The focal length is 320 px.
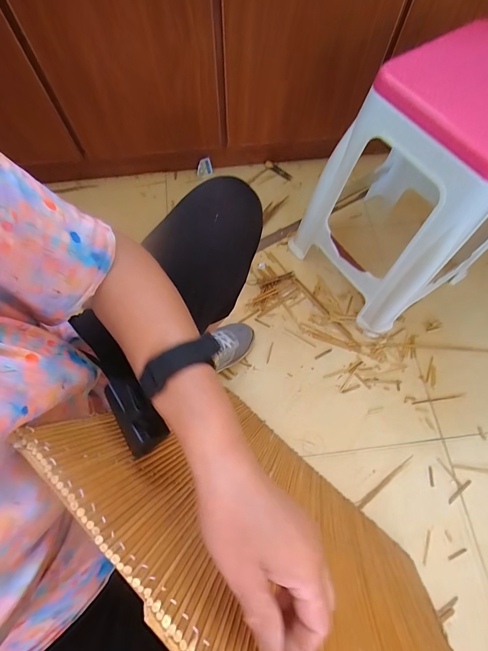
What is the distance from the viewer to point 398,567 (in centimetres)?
53.8

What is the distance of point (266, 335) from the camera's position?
0.782 m

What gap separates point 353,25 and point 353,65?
0.464ft

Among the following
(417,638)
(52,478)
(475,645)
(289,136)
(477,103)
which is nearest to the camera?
(52,478)

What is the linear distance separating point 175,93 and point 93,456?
2.599 ft

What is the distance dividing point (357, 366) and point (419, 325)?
0.190 m

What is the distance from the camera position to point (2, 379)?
0.691 feet

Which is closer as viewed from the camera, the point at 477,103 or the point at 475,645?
the point at 475,645

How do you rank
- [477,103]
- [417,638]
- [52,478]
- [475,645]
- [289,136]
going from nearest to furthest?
[52,478], [417,638], [475,645], [477,103], [289,136]

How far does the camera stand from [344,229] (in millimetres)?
886

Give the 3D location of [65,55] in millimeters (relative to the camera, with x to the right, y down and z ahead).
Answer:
(-351, -532, 633)

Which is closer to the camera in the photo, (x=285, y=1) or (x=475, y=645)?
(x=285, y=1)

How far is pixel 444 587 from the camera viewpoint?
0.600 meters

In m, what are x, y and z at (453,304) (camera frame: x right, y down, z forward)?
(0.517, -0.052, 0.792)

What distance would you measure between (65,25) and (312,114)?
1.695ft

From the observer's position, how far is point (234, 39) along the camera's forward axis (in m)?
0.613

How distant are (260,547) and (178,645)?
0.245ft

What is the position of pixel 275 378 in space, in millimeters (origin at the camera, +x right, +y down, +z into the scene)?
(74, 122, 746)

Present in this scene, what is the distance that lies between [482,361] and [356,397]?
320 millimetres

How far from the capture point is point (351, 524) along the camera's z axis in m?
0.569

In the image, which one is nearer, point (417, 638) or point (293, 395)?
point (417, 638)

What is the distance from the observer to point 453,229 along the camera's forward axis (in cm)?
50.5

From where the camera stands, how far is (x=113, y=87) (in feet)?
2.281
